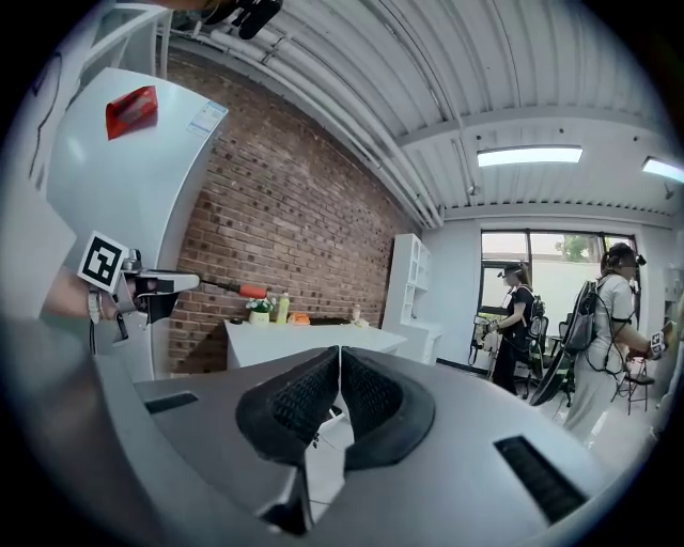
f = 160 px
Operator: What distance separates the spot at pixel 444,283 from the camera?
Robot: The spot at pixel 444,283 is at a depth of 2.69 m.
Operator: Is the spot at pixel 299,244 nearer the camera than the spot at pixel 373,216, or is it the reverse?
Robot: From the camera's viewpoint, the closer of the spot at pixel 299,244 and the spot at pixel 373,216 is the spot at pixel 299,244.
Operator: Need depth of the spot at pixel 433,214 from the camera.
Robot: The camera is separated from the spot at pixel 433,214 by 2.45 m.
Operator: Estimate the distance between the camera and the spot at pixel 302,142.
Robot: By my estimate, the spot at pixel 302,142 is 1.15 m from the camera.
Operator: What's farther from the viewpoint: the spot at pixel 264,138 or the spot at pixel 455,310?
Robot: Looking at the spot at pixel 264,138 and the spot at pixel 455,310, the one further back is the spot at pixel 455,310.
